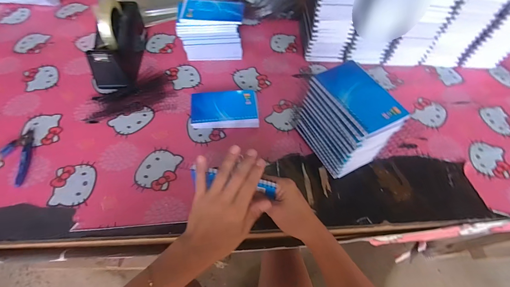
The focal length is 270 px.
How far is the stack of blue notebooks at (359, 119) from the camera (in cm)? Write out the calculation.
Edges: (310, 77), (384, 146)
Real size ≈ 17.5 cm
Size in pixels = √((384 - 310)² + (146 - 77)²) = 101 px
Distance = focal length × real size / size in pixels = 270 × 17.5 / 101 = 46.8 cm
